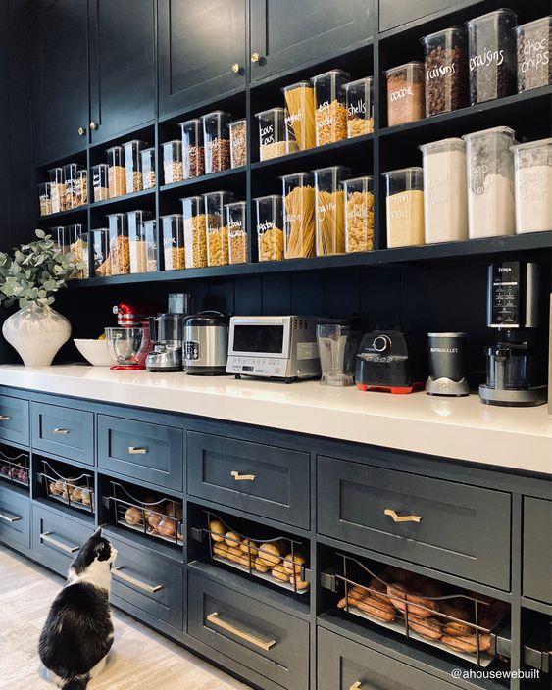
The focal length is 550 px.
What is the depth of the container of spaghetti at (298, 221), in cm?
183.3
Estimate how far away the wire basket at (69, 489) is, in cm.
228.3
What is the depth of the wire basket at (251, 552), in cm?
161.4
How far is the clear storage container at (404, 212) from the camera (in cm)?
157.1
